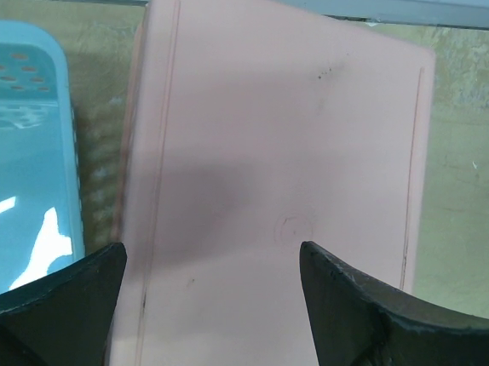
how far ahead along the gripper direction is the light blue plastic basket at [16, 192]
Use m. Around 0.070 m
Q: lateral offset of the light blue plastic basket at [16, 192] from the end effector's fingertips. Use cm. Left: 13.7 cm
